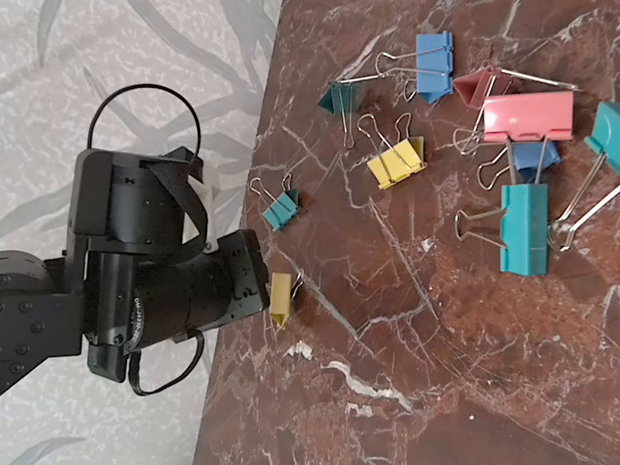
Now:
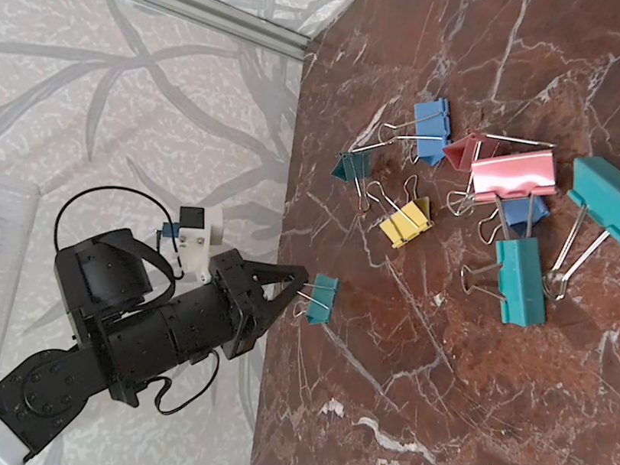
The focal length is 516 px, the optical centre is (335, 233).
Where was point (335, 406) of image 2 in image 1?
[303, 349]
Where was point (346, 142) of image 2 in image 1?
[331, 74]
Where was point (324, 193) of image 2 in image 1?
[302, 127]
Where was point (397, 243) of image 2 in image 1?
[385, 184]
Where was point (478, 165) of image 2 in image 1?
[490, 102]
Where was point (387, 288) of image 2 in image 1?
[369, 231]
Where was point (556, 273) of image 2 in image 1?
[562, 223]
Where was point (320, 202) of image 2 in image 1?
[297, 137]
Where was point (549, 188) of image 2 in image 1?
[565, 132]
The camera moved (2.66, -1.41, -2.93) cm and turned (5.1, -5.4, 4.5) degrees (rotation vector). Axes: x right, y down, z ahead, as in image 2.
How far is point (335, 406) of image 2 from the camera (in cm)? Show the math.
Match in image 1: (303, 349)
Lens distortion: small, but non-square pixels can throw off triangulation
Depth ≈ 53.5 cm
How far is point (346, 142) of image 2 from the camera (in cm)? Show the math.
Match in image 1: (331, 74)
Lens distortion: small, but non-square pixels can throw off triangulation
Depth ≈ 62.2 cm
